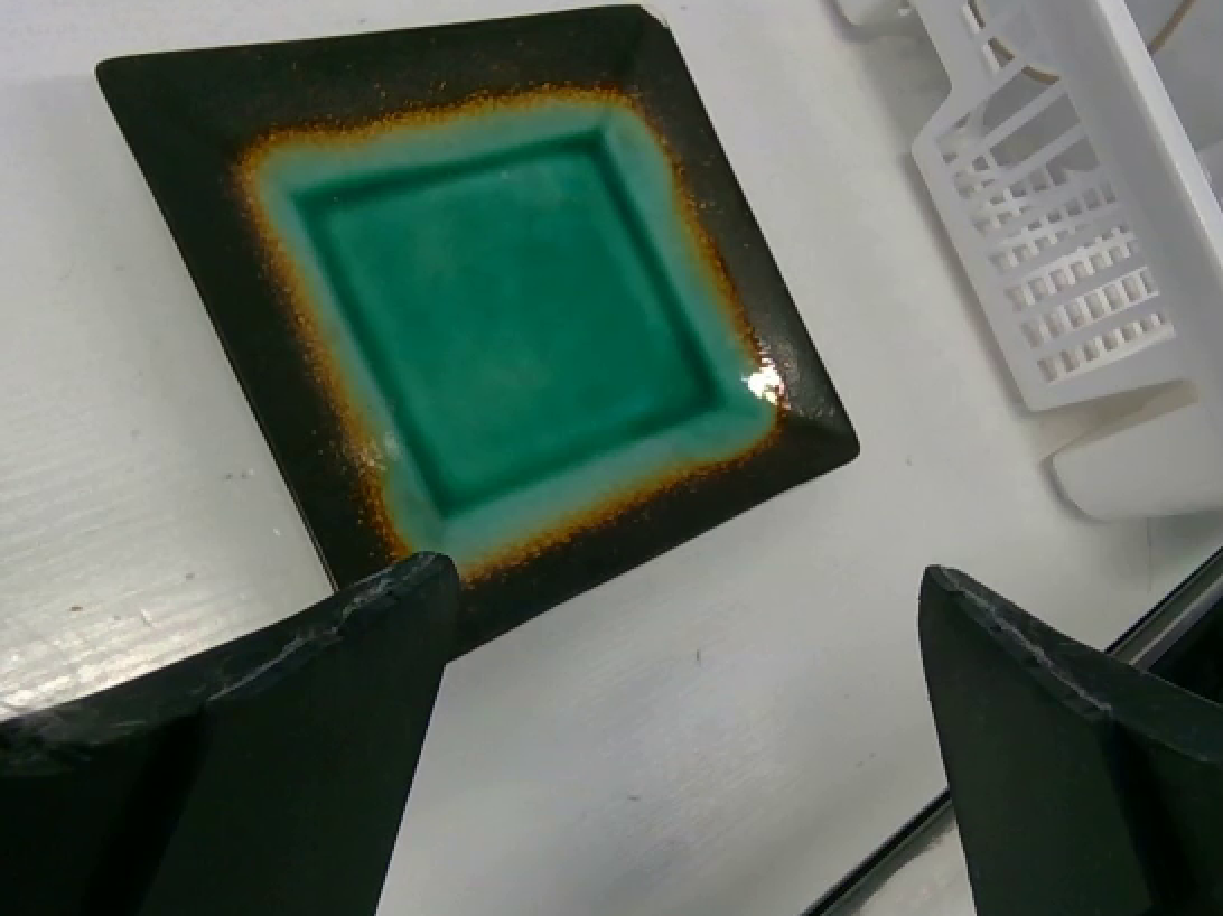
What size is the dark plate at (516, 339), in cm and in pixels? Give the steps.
Physical span ≈ 20.4 cm
Opposite edges: (374, 33), (624, 569)
Span in the image = sqrt((624 - 374)^2 + (569 - 33)^2) = 591 px
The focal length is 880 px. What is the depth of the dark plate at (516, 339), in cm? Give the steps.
Distance = focal length * physical span / span in the image = 880 * 20.4 / 591 = 30.4 cm
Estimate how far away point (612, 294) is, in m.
0.338
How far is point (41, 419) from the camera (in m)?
0.261
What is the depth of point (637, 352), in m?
0.337
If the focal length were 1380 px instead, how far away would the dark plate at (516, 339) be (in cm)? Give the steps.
Distance = focal length * physical span / span in the image = 1380 * 20.4 / 591 = 47.6 cm
